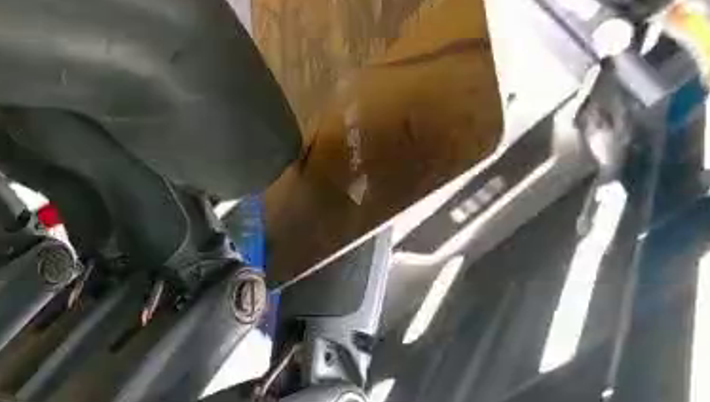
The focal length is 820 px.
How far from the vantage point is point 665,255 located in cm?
426.3

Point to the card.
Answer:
(374, 2)

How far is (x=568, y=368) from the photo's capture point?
4.28 m

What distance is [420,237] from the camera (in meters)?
7.58

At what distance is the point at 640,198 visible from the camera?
4817mm

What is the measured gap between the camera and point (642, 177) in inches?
198.61
